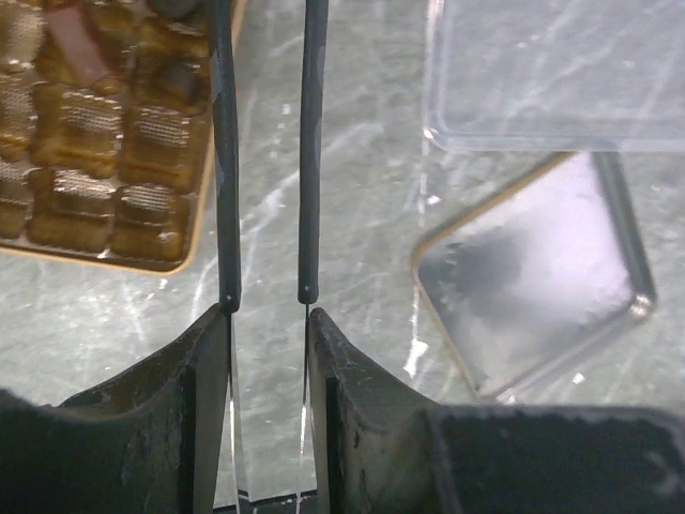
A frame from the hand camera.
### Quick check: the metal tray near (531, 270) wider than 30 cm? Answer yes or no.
No

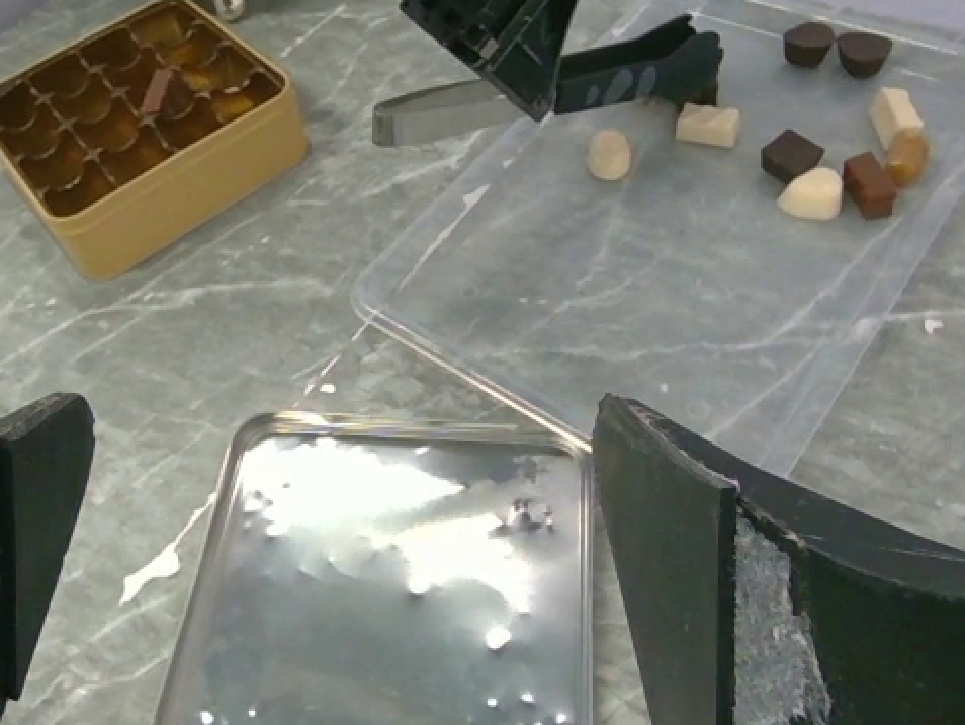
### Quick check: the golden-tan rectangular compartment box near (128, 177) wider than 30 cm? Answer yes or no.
No

